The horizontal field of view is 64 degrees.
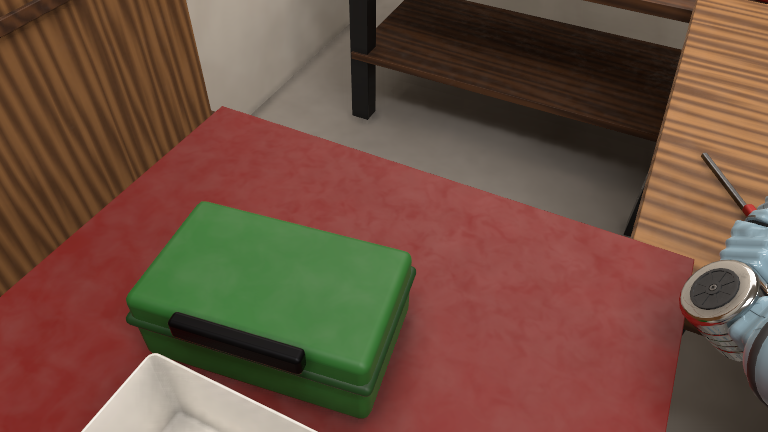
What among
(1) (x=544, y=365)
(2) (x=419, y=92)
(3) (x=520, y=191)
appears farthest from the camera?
(2) (x=419, y=92)

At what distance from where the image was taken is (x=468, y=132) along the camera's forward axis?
269.7 cm

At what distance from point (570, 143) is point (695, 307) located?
2.03 metres

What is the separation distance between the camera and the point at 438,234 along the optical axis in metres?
0.94

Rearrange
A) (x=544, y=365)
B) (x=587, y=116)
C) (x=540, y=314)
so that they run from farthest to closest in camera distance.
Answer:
1. (x=587, y=116)
2. (x=540, y=314)
3. (x=544, y=365)

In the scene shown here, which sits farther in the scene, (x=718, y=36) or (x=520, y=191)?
(x=520, y=191)

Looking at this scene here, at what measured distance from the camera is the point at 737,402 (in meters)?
1.80

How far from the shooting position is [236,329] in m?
0.67

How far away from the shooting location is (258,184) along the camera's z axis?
1.01m

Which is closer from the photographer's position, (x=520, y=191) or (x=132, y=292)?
(x=132, y=292)

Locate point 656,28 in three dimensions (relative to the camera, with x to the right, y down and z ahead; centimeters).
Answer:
(135.3, -93.1, 303.0)

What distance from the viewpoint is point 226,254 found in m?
0.74

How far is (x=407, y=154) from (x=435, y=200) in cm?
161.2

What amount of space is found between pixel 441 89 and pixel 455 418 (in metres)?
2.37

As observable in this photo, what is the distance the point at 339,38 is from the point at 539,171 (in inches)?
54.23

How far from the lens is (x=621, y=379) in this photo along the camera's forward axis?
2.515ft

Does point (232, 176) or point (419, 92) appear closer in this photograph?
point (232, 176)

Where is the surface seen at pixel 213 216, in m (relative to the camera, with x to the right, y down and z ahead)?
(-0.221, 0.001, 0.790)

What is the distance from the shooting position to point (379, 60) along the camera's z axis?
2492 mm

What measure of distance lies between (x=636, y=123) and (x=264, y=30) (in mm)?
1571

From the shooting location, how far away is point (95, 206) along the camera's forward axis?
1.56 metres

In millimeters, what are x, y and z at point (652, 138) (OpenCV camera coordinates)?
(959, -277, 2179)

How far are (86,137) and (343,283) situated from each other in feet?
3.38
